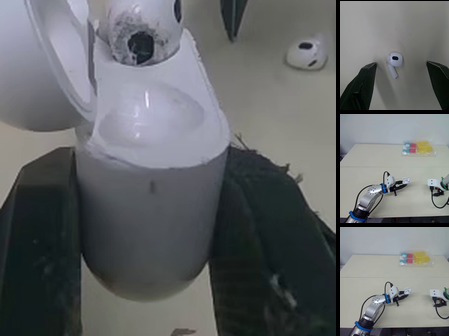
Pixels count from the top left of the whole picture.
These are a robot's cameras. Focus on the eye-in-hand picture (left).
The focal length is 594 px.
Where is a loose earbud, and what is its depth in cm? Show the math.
Location: (305, 53)
Opposite edges: (285, 54), (326, 54)
Size in the image = 326 - 285 = 41 px
Actual size: about 1.8 cm
Depth = focal length * actual size / size in the image = 594 * 1.8 / 41 = 26.1 cm
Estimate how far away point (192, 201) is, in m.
0.076
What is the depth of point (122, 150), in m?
0.073
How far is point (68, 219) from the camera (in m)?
0.071
